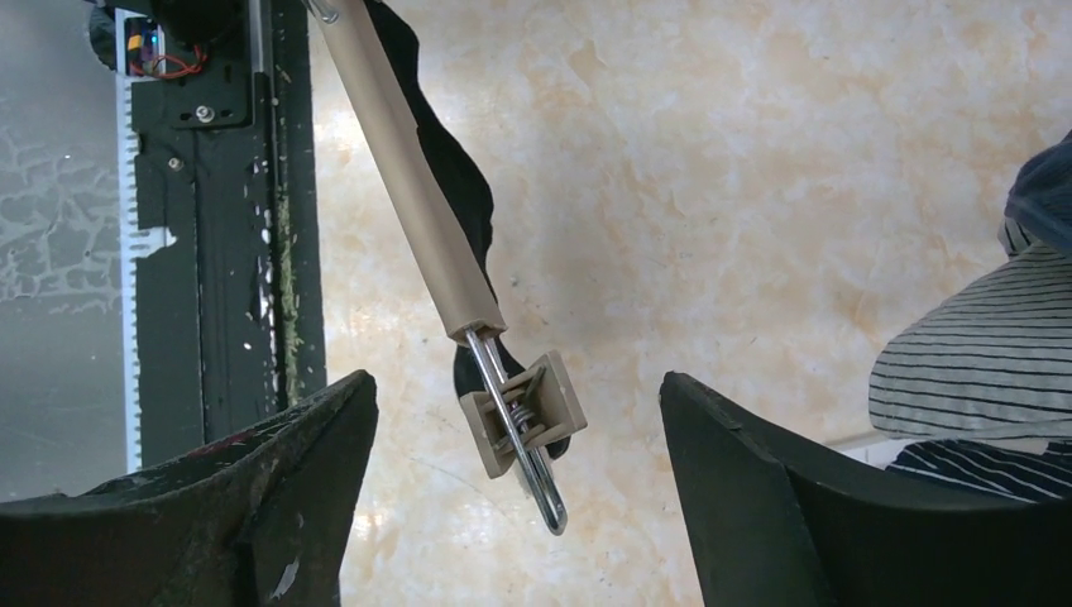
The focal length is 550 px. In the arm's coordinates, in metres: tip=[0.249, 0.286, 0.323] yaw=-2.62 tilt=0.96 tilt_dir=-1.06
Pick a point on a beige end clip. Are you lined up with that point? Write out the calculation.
Beige end clip: pixel (525, 415)
Spot straight below the gripper: (521, 382)
Gap right in the image ~ 0.000 m
Gap up in the image ~ -0.008 m
Image right, in the arm's axes = (cos(yaw), sin(yaw)) = (cos(-2.62), sin(-2.62)) = (-0.867, -0.498)
Image up, in the arm's axes = (-sin(yaw), cos(yaw)) = (0.498, -0.867)
Move = gap right * image right + gap up * image up = 0.000 * (-0.867, -0.498) + (-0.008) * (0.498, -0.867) = (-0.004, 0.007) m
Target = tip + move = (0.249, 0.286) + (-0.004, 0.007) = (0.245, 0.293) m
Distance to move = sqrt((-0.004)**2 + 0.007**2) = 0.008 m
Lined up (within 0.02 m)? 0.008 < 0.02, so yes
